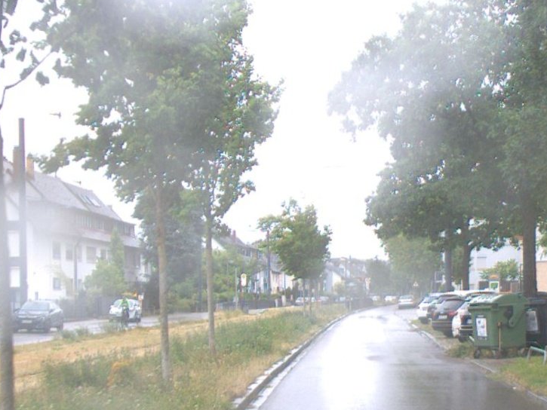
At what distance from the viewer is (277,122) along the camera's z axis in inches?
868

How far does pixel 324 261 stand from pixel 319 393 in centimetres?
5364

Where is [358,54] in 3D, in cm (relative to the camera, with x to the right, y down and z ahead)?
(223, -375, 3217)

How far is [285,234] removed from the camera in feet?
191

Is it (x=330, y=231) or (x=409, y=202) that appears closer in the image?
(x=409, y=202)

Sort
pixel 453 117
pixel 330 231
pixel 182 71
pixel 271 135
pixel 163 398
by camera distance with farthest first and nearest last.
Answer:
pixel 330 231
pixel 453 117
pixel 271 135
pixel 182 71
pixel 163 398

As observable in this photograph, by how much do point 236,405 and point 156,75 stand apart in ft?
15.1

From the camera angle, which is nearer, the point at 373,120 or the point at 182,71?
the point at 182,71

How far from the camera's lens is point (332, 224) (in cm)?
6425

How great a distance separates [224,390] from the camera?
54.8 ft

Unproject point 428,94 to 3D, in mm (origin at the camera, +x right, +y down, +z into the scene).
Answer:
(4030, -2734, 31793)

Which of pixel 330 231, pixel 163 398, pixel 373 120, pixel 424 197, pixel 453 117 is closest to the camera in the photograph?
pixel 163 398

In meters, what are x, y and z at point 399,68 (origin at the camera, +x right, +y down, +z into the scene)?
(2.96, -3.06, 28.72)

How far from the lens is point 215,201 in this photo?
23.2 metres

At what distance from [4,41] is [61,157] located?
8872 mm

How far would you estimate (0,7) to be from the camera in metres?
9.05

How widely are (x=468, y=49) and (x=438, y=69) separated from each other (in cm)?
170

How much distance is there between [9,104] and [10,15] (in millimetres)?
609

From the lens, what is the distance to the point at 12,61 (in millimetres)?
9238

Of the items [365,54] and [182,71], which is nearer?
[182,71]

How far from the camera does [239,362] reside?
22.6 m

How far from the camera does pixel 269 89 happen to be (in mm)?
21946

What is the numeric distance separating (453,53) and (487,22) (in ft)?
9.15
